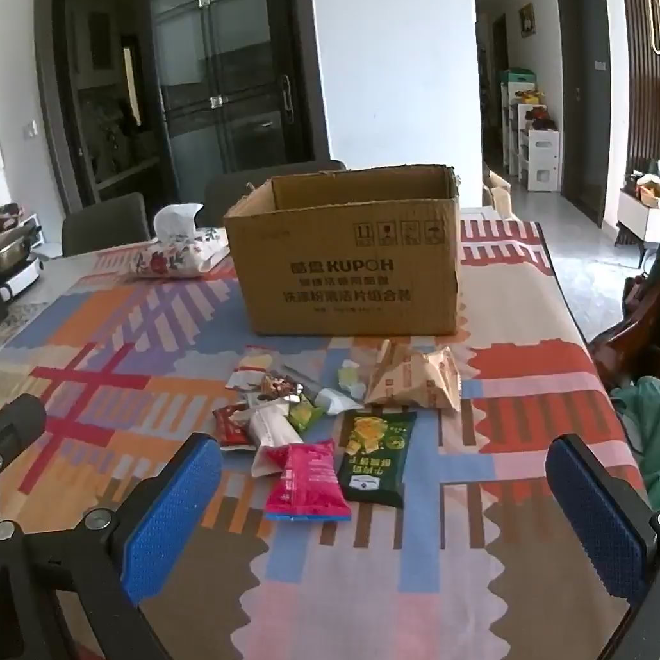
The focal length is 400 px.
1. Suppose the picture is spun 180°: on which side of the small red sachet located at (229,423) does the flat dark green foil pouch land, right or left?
Left
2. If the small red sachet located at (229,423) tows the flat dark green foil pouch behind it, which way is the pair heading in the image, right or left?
Left
